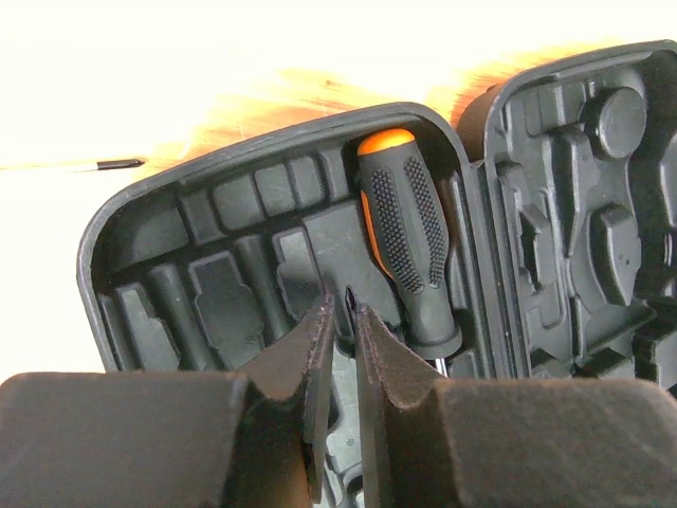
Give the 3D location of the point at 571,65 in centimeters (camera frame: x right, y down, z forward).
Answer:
(9.8, -8.3, 17.7)

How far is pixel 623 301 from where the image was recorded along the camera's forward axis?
23.4 centimetres

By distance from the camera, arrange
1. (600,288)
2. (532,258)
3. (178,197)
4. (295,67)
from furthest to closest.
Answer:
(600,288) > (532,258) > (295,67) > (178,197)

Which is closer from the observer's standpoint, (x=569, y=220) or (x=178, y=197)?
(x=178, y=197)

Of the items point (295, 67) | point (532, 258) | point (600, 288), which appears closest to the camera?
point (295, 67)

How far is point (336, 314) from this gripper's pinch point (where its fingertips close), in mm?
12

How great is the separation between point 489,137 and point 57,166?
0.512ft

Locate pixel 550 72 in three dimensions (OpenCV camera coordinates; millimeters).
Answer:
(87, -78, 172)

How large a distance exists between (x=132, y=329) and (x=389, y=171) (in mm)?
101

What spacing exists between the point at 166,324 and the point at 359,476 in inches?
4.17

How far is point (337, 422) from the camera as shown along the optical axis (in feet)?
0.55

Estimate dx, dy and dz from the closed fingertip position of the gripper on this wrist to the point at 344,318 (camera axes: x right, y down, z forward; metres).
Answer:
(0.000, 0.005, 0.013)

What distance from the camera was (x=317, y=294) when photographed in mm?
156

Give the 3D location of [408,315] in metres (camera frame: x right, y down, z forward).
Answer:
(0.026, 0.024, 0.172)

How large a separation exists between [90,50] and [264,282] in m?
0.10

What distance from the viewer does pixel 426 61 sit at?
18.4cm

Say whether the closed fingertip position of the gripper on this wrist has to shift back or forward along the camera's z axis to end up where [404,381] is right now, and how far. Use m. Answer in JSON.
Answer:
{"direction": "back", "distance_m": 0.073}

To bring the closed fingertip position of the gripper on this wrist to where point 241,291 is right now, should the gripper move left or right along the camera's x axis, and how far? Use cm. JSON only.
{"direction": "left", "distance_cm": 3.5}

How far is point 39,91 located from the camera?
13.2cm

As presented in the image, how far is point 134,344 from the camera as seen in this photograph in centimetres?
13.2

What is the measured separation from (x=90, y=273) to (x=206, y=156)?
0.05 metres

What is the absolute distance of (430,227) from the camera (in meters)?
0.15

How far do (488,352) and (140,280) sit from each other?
0.15 meters

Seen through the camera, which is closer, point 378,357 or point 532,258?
point 378,357

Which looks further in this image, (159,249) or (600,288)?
(600,288)

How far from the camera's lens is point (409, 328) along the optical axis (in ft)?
0.57

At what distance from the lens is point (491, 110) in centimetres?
16.2
